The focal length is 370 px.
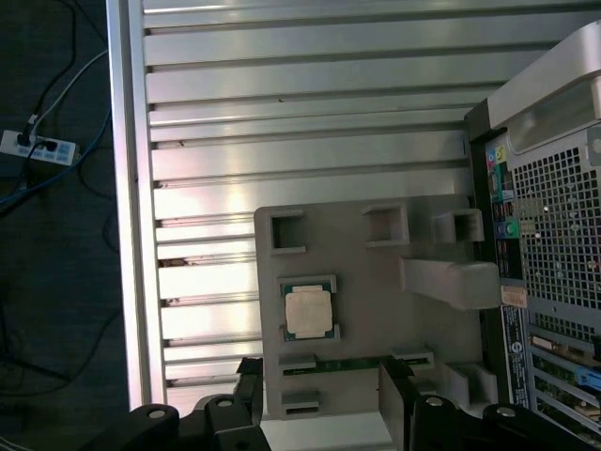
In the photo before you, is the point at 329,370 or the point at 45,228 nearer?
the point at 329,370

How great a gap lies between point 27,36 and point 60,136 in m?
0.35

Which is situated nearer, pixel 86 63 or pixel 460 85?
pixel 460 85

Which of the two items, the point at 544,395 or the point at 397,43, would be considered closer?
the point at 544,395

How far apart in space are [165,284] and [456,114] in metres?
0.34

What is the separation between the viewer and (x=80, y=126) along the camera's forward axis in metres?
1.19

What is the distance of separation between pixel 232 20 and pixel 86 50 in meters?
1.09

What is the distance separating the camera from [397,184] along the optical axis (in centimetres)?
37.8

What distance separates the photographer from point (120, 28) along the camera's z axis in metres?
0.38

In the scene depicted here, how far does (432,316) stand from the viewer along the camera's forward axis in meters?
0.37

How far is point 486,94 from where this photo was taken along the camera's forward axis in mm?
385

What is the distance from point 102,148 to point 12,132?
0.918 ft

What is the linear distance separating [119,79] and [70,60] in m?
1.08

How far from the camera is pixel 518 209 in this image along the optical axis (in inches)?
12.59

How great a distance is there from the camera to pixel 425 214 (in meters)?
0.37

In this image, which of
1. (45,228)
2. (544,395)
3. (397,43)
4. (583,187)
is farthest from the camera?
(45,228)

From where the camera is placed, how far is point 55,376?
1164mm

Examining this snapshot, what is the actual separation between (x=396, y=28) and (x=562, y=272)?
0.28m

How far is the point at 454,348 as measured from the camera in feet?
1.21

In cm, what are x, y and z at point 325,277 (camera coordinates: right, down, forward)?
(2.4, 4.5, 35.5)

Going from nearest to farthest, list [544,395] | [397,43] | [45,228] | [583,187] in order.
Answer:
[583,187], [544,395], [397,43], [45,228]

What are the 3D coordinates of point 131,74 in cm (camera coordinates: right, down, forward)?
(-17.4, -16.0, 38.0)

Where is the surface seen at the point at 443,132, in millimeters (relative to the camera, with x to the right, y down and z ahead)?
(148, -101, 382)
